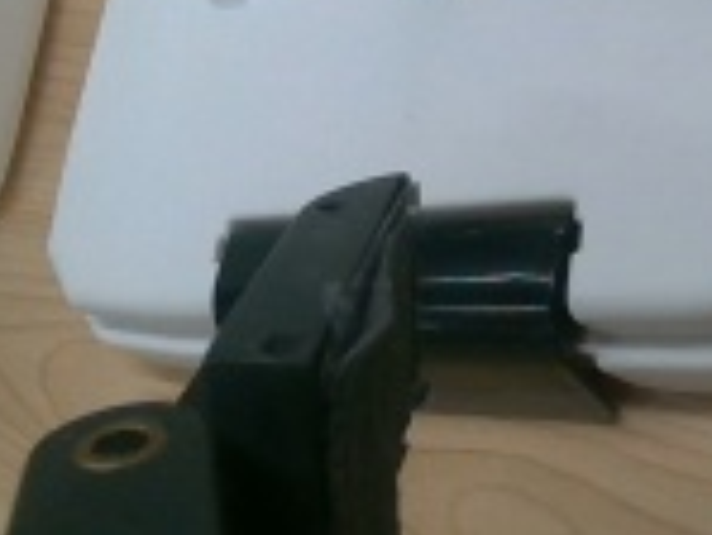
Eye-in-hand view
Input: Can you measure the spot at pixel (x=594, y=260) to the spot at pixel (x=21, y=422) in centimetres? Number only.
Output: 16.7
Input: between the spot at pixel (x=21, y=422) and the black clip at (x=499, y=274) which is further from camera
Output: spot at pixel (x=21, y=422)
Input: How far does the camera sit from the spot at pixel (x=437, y=303) in centimetres? Number only.
Output: 15.8
